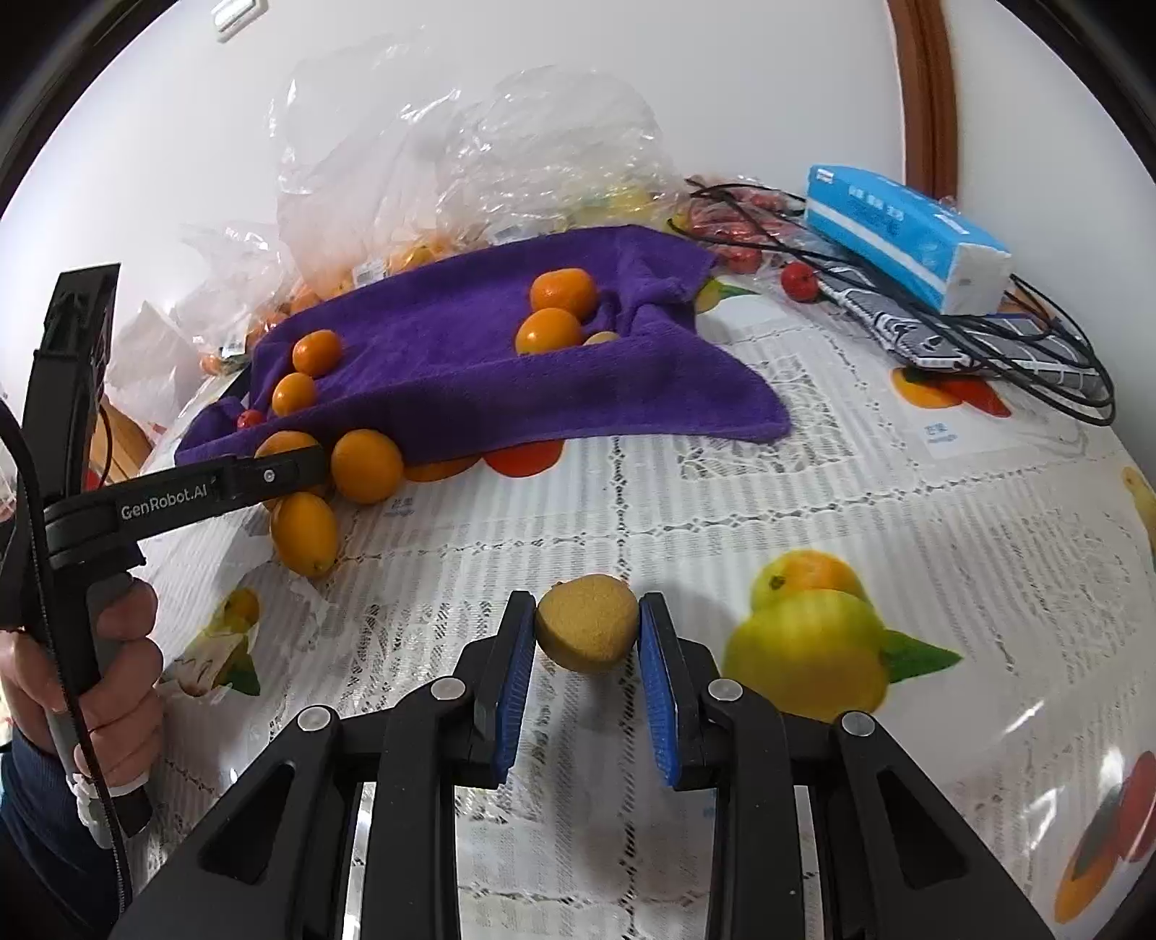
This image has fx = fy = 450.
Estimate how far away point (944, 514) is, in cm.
12.9
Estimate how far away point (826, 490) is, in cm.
15.0
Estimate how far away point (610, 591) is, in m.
0.11
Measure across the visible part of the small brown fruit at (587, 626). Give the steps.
True size ≈ 2.6 cm
Opposite edges: (587, 575), (587, 674)
Apparent size = 674 - 575 = 99 px
